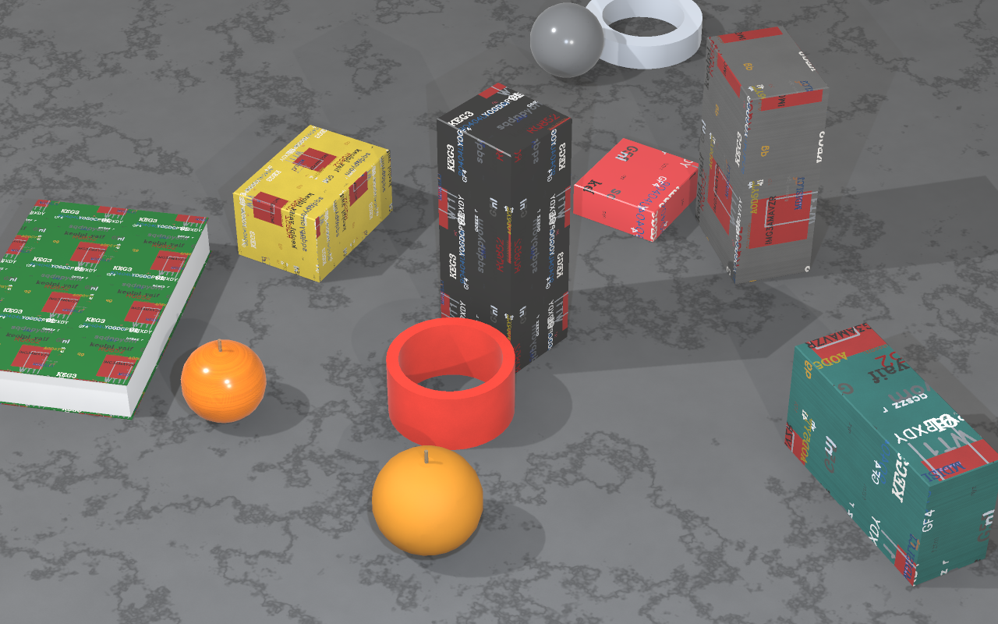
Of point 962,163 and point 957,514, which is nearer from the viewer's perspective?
point 957,514

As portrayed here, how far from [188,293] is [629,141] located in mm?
395

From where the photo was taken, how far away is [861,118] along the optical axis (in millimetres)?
1898

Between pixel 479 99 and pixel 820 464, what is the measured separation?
35.6 centimetres

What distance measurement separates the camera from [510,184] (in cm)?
151.3

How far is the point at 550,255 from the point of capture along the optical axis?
159.1 cm

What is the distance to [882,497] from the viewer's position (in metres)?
1.452

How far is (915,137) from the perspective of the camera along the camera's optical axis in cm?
187.5

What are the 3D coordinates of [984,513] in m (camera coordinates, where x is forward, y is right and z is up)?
(1.439, 0.323, -0.134)

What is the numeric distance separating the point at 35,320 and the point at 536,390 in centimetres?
38.0

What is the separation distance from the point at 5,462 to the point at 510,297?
1.253ft

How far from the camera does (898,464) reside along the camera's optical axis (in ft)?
4.662

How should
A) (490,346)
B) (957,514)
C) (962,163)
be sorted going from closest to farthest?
(957,514), (490,346), (962,163)

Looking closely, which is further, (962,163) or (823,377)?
(962,163)

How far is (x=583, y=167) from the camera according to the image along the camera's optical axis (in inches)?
72.46

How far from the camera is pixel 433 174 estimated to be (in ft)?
6.013

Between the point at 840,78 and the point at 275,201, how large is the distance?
0.561 metres

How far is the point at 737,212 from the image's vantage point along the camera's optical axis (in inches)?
65.89

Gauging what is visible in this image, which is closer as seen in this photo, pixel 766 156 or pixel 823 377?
pixel 823 377

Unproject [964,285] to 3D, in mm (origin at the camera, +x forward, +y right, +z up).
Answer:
(1710, 368, 21)

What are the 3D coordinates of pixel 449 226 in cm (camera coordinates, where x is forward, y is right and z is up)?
(158.6, -3.6, 6.3)

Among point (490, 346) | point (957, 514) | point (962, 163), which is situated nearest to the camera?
point (957, 514)

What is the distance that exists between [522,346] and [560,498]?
146 millimetres
